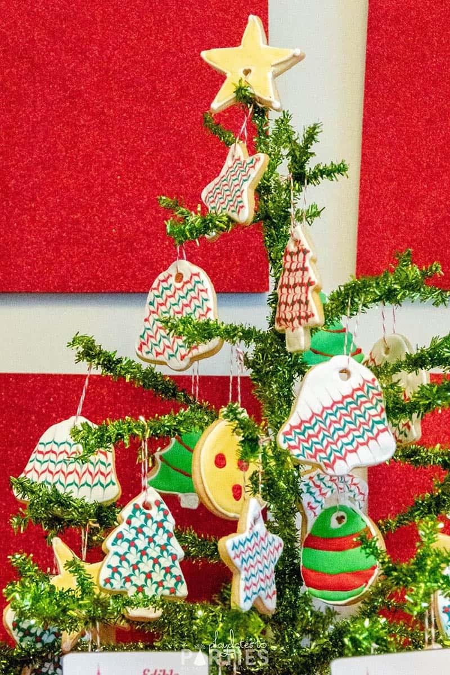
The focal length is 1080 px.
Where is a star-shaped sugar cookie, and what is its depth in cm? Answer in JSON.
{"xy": [252, 560], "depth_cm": 76.7}
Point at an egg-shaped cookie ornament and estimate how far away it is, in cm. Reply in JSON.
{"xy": [220, 470], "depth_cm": 84.7}
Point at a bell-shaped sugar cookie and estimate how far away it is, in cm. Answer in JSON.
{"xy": [338, 418], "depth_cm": 77.2}
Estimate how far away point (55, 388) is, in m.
1.14
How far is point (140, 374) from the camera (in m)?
0.90
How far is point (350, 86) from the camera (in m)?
1.16
